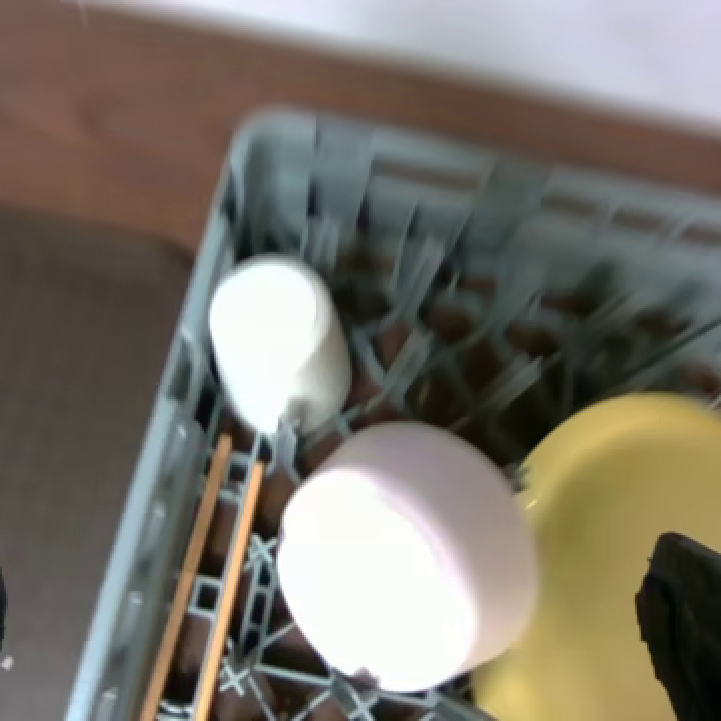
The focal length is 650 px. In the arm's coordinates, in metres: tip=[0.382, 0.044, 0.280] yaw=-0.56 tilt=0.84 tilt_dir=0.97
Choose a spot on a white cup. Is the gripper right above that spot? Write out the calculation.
White cup: pixel (407, 569)
Where the gripper would land: (284, 626)
Offset right in the image ≈ 0.047 m
Offset up in the image ≈ 0.020 m
Image right, in the arm's axes = (cos(yaw), sin(yaw)) = (cos(-0.56), sin(-0.56)) = (0.847, -0.531)
Image up, in the arm's axes = (-sin(yaw), cos(yaw)) = (0.531, 0.847)
Move = offset right × image right + offset up × image up = 0.047 × (0.847, -0.531) + 0.020 × (0.531, 0.847) = (0.050, -0.008) m
New position = tip + move = (0.382, 0.044) + (0.050, -0.008) = (0.432, 0.036) m
Length of the move = √(0.050² + (-0.008)²) = 0.051 m
Lined up (within 0.02 m)? 0.051 ≥ 0.02, so no
